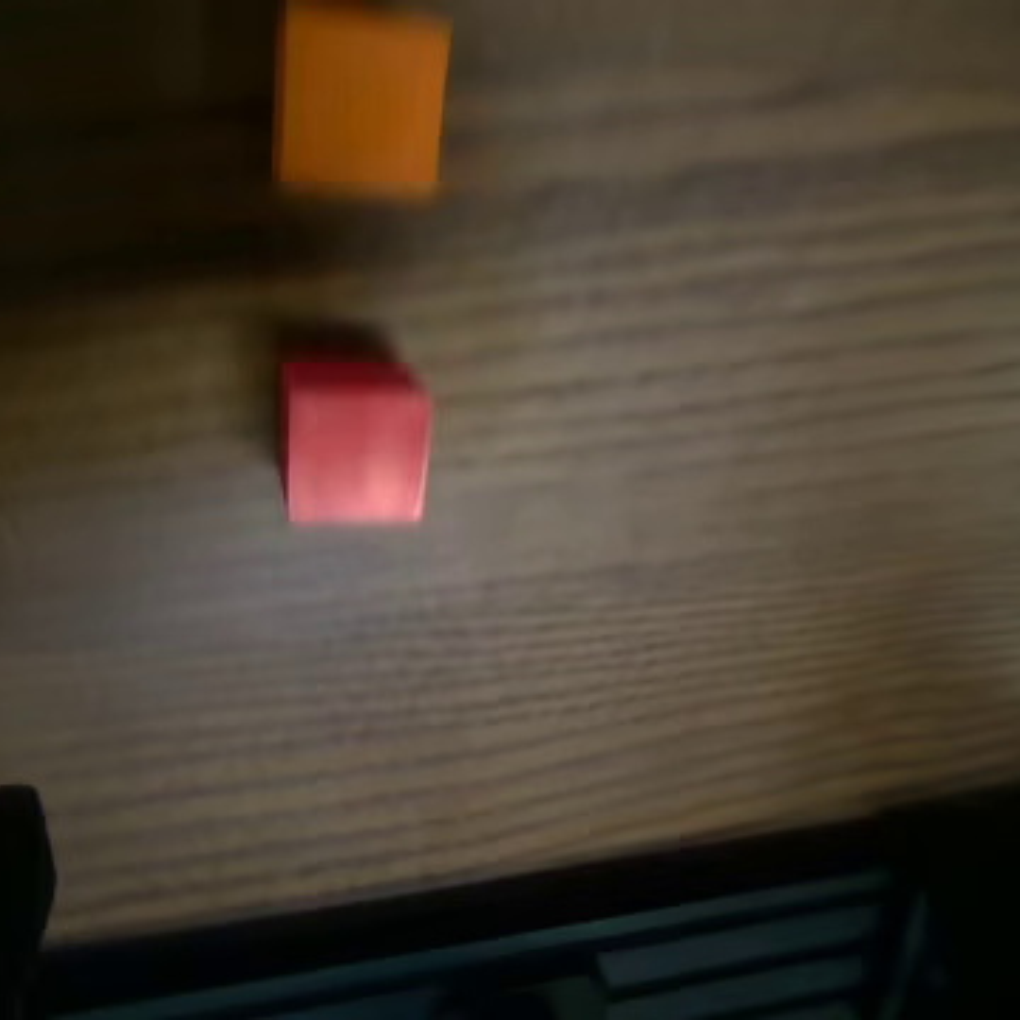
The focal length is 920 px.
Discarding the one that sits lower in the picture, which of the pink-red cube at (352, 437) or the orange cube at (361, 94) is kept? The orange cube.
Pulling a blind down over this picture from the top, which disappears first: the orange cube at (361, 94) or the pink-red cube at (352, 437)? The orange cube.
